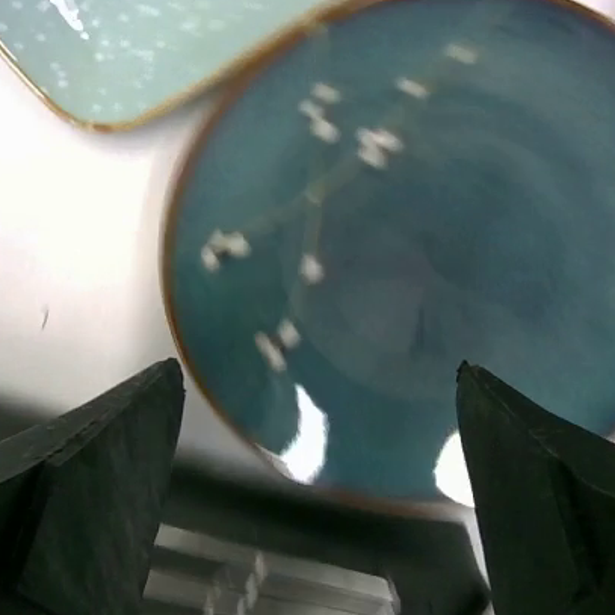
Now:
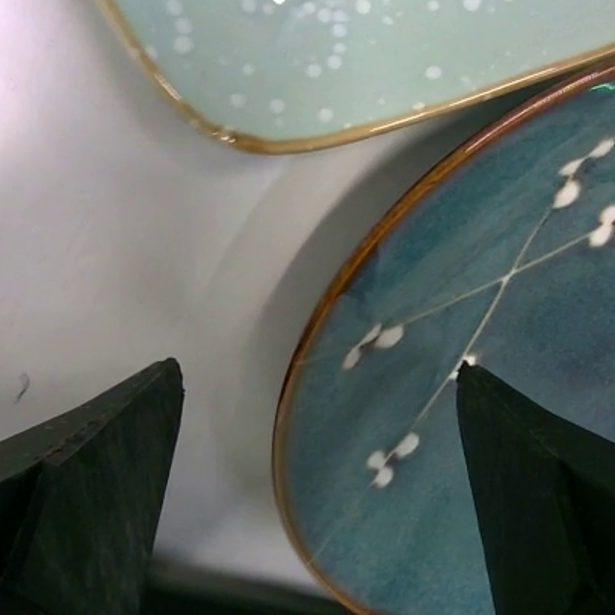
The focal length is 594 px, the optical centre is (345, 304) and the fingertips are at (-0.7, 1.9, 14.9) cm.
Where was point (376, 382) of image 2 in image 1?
[241, 283]
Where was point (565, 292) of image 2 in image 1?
[371, 205]
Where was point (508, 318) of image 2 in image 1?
[333, 230]
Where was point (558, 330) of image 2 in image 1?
[381, 236]
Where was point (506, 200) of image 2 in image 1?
[277, 138]
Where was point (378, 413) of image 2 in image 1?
[252, 305]
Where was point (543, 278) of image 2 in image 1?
[346, 196]
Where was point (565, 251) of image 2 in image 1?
[353, 173]
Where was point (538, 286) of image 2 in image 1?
[345, 203]
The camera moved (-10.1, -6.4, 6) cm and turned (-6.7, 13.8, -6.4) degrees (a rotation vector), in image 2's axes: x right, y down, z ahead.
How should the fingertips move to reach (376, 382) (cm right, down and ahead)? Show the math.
Same point in image 1: (241, 283)
Lens distortion: small
With the camera's turn undone = (241, 283) rotated by (6.7, -13.8, 6.4) degrees = (89, 187)
Disparity in x = 89 - 376 = -287 px
Pixels from centre = 89 - 345 = -256 px
Depth = (focal length * move right - pixels from centre * move ahead) / disparity = (594 * (-10.1) - (-256) * 6) / (-287) = (-5999.4 - (-1536)) / (-287) = -4463.4 / (-287) = 15.6 cm
Right of the camera = (x - centre x) * depth / focal length = (376 - 345) * 15.6 / 594 = 0.8 cm
Down from the camera = (y - centre y) * depth / focal length = (382 - 304) * 15.6 / 594 = 2.0 cm
Offset = (right, down, depth) - fingertips = (0.8, 2.0, 15.6) - (-0.7, 1.9, 14.9) = (1.5, 0.1, 0.7) cm
Between the fingers? yes
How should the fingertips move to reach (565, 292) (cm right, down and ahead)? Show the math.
Same point in image 1: (371, 205)
Lens distortion: small
With the camera's turn undone = (371, 205) rotated by (6.7, -13.8, 6.4) degrees = (241, 125)
Disparity in x = 241 - 565 = -324 px
Pixels from centre = 241 - 345 = -104 px
Depth = (focal length * move right - pixels from centre * move ahead) / disparity = (594 * (-10.1) - (-104) * 6) / (-324) = (-5999.4 - (-624)) / (-324) = -5375.4 / (-324) = 16.6 cm
Right of the camera = (x - centre x) * depth / focal length = (565 - 345) * 16.6 / 594 = 6.1 cm
Down from the camera = (y - centre y) * depth / focal length = (292 - 304) * 16.6 / 594 = -0.3 cm
Offset = (right, down, depth) - fingertips = (6.1, -0.3, 16.6) - (-0.7, 1.9, 14.9) = (6.8, -2.2, 1.7) cm
Between the fingers? no
